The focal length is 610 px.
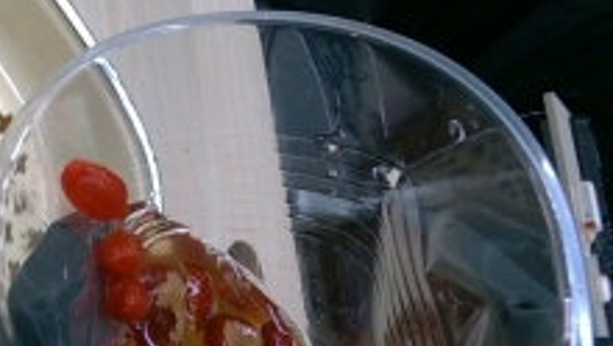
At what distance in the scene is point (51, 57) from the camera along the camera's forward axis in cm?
16.2

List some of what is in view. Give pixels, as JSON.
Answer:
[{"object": "clear glass cup", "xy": [293, 277]}]

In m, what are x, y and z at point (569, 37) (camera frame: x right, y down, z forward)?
(0.703, -0.365, 1.824)

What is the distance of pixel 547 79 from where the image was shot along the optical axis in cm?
188.0

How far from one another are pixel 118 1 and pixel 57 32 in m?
0.23

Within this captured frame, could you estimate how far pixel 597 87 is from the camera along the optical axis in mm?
1815

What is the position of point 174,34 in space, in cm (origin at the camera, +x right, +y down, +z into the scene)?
(-2.7, -2.8, 12.2)

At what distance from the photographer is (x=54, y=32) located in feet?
0.52

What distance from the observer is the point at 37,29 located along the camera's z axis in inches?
6.18

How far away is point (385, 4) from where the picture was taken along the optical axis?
6.760 feet

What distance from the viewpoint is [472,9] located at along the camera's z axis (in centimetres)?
196.5

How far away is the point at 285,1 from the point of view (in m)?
1.89
